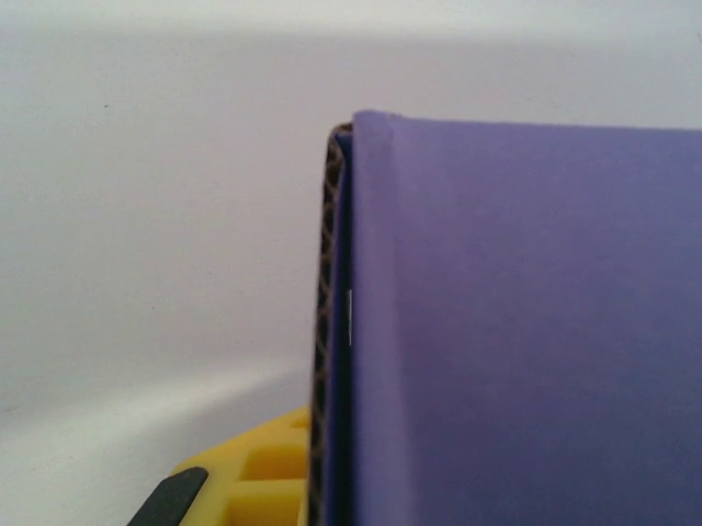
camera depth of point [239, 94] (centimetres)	19.2
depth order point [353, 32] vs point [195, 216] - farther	point [353, 32]
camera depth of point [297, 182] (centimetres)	19.4
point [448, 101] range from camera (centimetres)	23.9
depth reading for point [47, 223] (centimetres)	15.3
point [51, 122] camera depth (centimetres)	16.0
